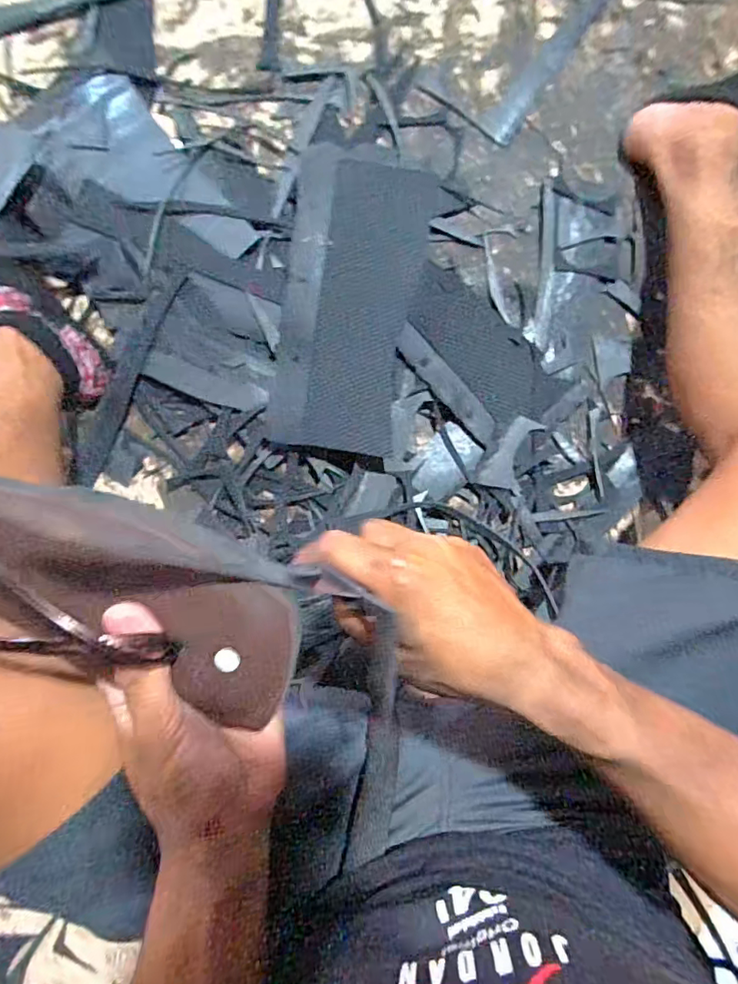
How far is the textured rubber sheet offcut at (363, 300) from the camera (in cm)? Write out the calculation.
Edges: (373, 152), (330, 450)
Physical span ≈ 30.7 cm
Span in pixels = √((373 − 330)² + (450 − 152)²) = 301 px
Focal length ≈ 520 px
Distance = focal length × physical span / span in pixels = 520 × 30.7 / 301 = 53.0 cm
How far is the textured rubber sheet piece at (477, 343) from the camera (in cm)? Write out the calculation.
Edges: (424, 265), (556, 403)
Physical span ≈ 20.1 cm
Span in pixels = √((556 − 424)² + (403 − 265)²) = 191 px
Distance = focal length × physical span / span in pixels = 520 × 20.1 / 191 = 54.7 cm
